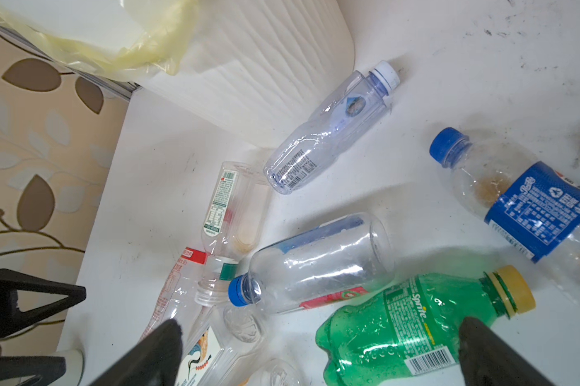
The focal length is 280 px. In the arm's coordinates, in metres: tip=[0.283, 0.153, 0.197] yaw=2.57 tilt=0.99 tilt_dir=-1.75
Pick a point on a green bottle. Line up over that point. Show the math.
Green bottle: at (392, 337)
Where the gripper would land: (411, 324)
Error right in the picture ≈ -0.015 m
Error up in the picture ≈ -0.008 m
Picture right, in the arm's axes = (cos(yaw), sin(yaw)) = (cos(2.57), sin(2.57)) = (-0.841, 0.541)
Picture up, in the arm's axes = (-sin(yaw), cos(yaw)) = (-0.541, -0.841)
Move = error right × picture right + error up × picture up = -0.015 × (-0.841, 0.541) + (-0.008) × (-0.541, -0.841) = (0.017, -0.001) m
Target = tip + move = (0.283, 0.153) + (0.017, -0.001) = (0.300, 0.152) m
Distance to move = √(0.017² + (-0.001)²) = 0.017 m
Lined up already (within 0.02 m)? 0.017 < 0.02, so yes
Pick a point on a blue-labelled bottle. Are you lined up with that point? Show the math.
Blue-labelled bottle: at (354, 108)
Where the gripper would land: (411, 324)
Error right in the picture ≈ -0.038 m
Error up in the picture ≈ 0.196 m
Picture right, in the arm's axes = (cos(yaw), sin(yaw)) = (cos(2.57), sin(2.57)) = (-0.841, 0.541)
Picture up, in the arm's axes = (-sin(yaw), cos(yaw)) = (-0.541, -0.841)
Move = error right × picture right + error up × picture up = -0.038 × (-0.841, 0.541) + 0.196 × (-0.541, -0.841) = (-0.074, -0.185) m
Target = tip + move = (0.283, 0.153) + (-0.074, -0.185) = (0.209, -0.032) m
Distance to move = √((-0.074)² + (-0.185)²) = 0.199 m
Lined up (within 0.02 m)? 0.199 ≥ 0.02, so no
